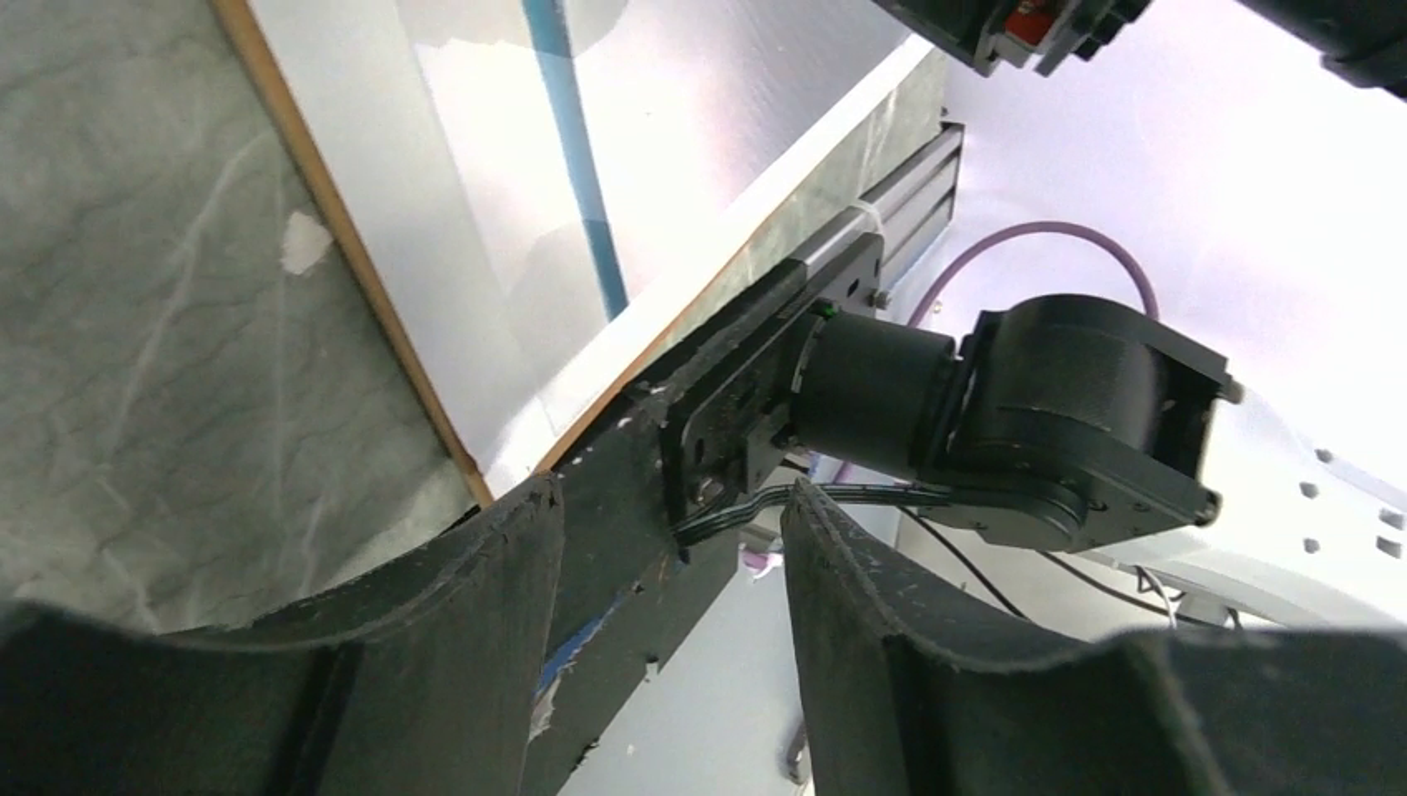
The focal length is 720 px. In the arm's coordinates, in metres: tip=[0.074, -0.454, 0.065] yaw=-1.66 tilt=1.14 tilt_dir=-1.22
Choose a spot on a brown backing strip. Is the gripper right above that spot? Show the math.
Brown backing strip: at (314, 169)
Going straight down, the gripper lands at: (505, 434)
Error right in the picture ~ -0.031 m
Error up in the picture ~ 0.065 m
Picture right, in the arm's axes = (cos(yaw), sin(yaw)) = (cos(-1.66), sin(-1.66)) = (-0.089, -0.996)
Picture up, in the arm's axes = (-sin(yaw), cos(yaw)) = (0.996, -0.089)
Move = error right * picture right + error up * picture up = -0.031 * (-0.089, -0.996) + 0.065 * (0.996, -0.089) = (0.067, 0.025) m
New position = tip + move = (0.074, -0.454) + (0.067, 0.025) = (0.141, -0.429) m
Length of the move = sqrt(0.067**2 + 0.025**2) = 0.072 m
Lined up (within 0.02 m)? 0.072 >= 0.02, so no
